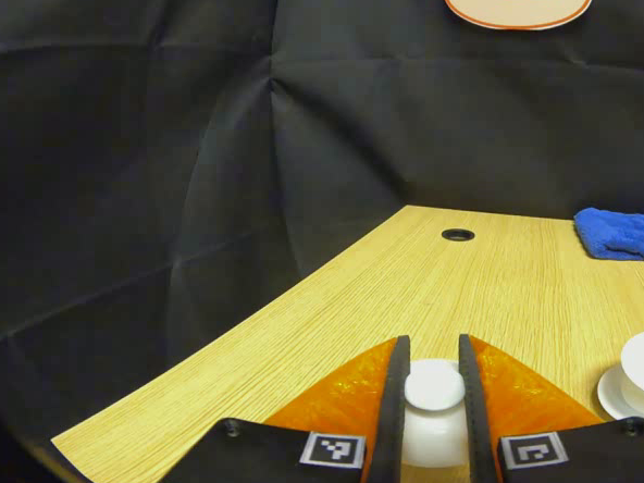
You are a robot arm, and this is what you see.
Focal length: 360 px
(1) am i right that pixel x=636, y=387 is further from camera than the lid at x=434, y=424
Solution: yes
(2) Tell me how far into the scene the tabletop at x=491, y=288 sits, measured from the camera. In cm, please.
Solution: 37.0
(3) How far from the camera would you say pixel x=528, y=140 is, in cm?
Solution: 50.7
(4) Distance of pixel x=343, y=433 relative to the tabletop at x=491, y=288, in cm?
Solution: 34.1
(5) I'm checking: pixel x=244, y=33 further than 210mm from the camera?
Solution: yes
